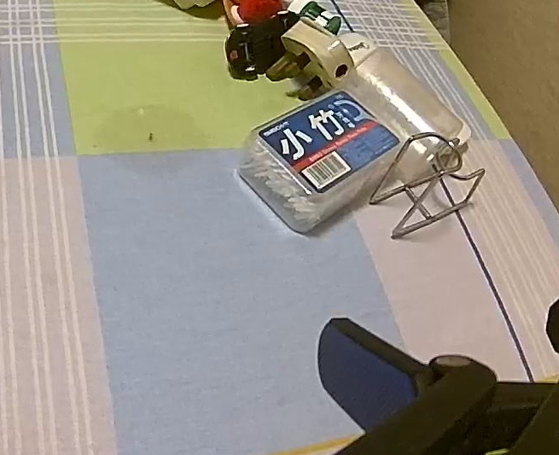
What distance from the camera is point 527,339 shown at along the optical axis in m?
0.348

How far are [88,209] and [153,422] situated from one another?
11.4 cm

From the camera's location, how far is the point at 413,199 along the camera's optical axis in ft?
1.253

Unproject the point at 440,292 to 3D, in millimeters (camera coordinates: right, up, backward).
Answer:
(91, -36, -347)

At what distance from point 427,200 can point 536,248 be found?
0.084m

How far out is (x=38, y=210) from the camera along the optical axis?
0.298 m

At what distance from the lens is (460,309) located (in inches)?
13.56

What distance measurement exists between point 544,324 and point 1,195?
1.029 feet

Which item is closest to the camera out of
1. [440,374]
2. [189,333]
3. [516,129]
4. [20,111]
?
[440,374]

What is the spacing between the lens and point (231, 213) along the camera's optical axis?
334mm

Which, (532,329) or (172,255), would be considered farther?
(532,329)

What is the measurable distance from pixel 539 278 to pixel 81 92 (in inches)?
11.93

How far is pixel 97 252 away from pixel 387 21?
12.81 inches

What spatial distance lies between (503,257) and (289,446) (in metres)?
0.186

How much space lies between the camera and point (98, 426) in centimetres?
24.8

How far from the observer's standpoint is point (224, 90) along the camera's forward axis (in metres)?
0.391

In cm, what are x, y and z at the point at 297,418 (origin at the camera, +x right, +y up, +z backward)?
(1.1, -8.5, -27.9)

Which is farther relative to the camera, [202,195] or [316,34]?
[316,34]

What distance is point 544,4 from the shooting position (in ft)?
3.061

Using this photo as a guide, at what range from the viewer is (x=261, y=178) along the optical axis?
0.338 meters

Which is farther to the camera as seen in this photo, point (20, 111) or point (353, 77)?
point (353, 77)

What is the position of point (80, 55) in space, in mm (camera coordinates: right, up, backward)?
(-121, 107, -373)

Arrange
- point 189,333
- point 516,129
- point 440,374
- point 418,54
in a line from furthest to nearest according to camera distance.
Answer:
point 516,129, point 418,54, point 189,333, point 440,374
